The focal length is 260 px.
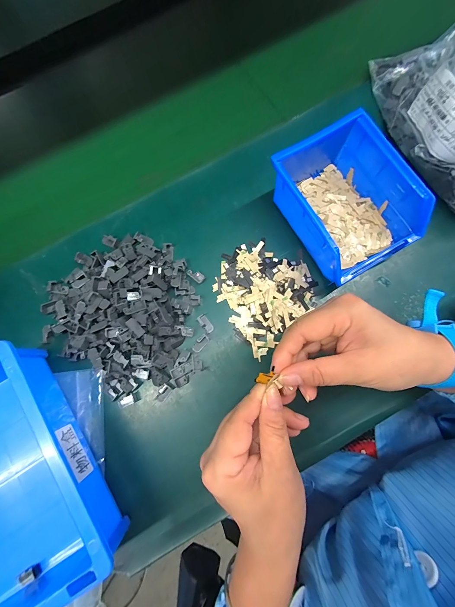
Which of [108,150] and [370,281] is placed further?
[108,150]

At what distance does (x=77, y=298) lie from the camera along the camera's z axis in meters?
0.28

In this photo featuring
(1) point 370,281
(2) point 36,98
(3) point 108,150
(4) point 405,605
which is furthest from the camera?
(2) point 36,98

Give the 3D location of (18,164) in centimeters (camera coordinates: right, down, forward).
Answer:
(-59.1, -39.2, 74.2)

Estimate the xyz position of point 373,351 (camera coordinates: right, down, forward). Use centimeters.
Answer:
(9.6, 3.2, 17.3)

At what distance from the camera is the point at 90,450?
270 mm

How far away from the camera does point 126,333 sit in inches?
10.80

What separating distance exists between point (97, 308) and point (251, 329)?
16.4 cm

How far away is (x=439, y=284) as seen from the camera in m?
0.30

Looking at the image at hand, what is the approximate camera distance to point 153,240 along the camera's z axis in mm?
315

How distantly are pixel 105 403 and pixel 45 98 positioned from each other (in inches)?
35.28

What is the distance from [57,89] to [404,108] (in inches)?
34.90

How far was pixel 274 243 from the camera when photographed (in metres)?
0.31

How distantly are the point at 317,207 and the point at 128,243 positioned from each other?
22.7cm

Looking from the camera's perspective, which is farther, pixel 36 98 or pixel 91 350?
pixel 36 98

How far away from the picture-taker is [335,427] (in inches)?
10.66

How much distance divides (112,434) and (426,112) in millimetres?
492

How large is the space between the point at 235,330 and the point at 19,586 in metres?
0.31

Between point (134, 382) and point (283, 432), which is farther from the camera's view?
point (134, 382)

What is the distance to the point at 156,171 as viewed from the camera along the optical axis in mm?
607

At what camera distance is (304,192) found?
31.5 cm

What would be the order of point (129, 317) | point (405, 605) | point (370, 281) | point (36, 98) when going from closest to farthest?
point (405, 605)
point (129, 317)
point (370, 281)
point (36, 98)

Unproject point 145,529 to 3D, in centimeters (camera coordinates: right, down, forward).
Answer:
(-8.3, 22.9, 26.6)
